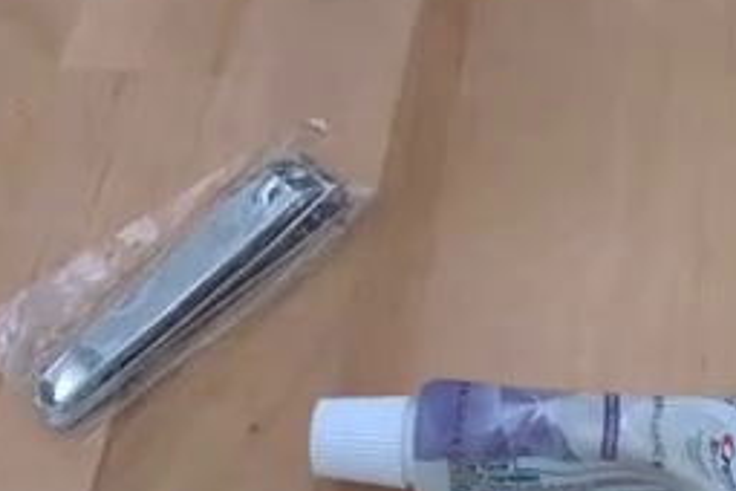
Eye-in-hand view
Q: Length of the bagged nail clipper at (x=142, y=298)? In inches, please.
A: 3.2 inches
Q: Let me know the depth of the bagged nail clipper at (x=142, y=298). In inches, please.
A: 7.9 inches
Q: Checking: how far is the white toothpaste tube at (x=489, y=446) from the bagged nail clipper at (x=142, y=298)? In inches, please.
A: 3.4 inches
